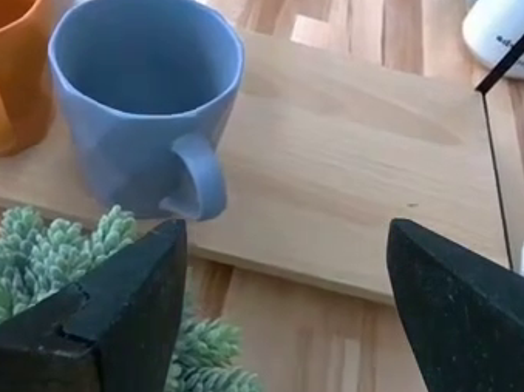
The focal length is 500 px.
fingertips to the spiky plant (inches; use signs: + is left and up and forward)	[3.4, -1.8, 2.4]
the lavender-blue mug from gripper fingertips (inches)	8.1
